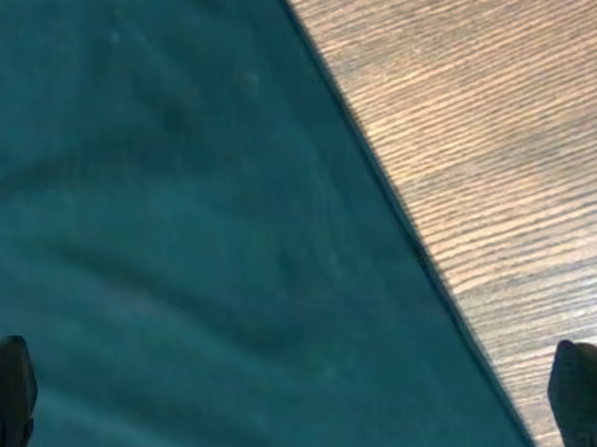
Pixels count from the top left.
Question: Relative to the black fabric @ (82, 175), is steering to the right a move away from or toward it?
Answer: away from

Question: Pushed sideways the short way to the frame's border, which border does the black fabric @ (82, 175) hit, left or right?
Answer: left

